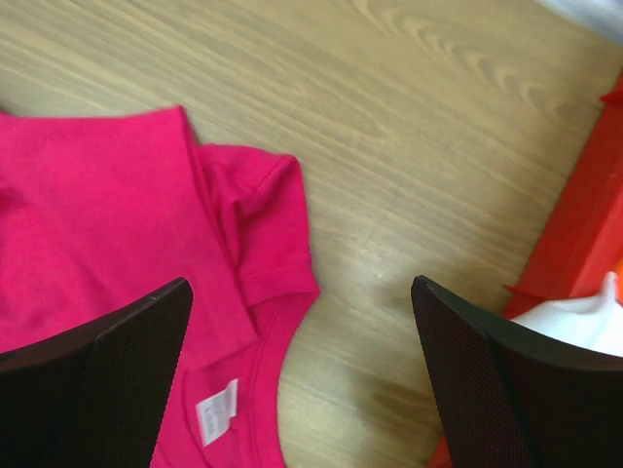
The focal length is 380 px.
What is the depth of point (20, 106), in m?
0.242
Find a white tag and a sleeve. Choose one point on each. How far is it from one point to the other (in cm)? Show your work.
White tag: pixel (215, 411), depth ≈ 23.5 cm
Sleeve: pixel (258, 204), depth ≈ 24.3 cm
Gap across the image ≈ 13.2 cm
Depth gap = 24.3 - 23.5 = 0.8 cm
Straight-line distance = √(gap across the image² + depth gap²) = √(13.2² + 0.8²) = 13.2 cm
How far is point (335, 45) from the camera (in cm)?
25.3
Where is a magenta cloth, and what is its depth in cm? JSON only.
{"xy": [118, 207], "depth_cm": 24.5}
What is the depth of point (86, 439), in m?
0.082
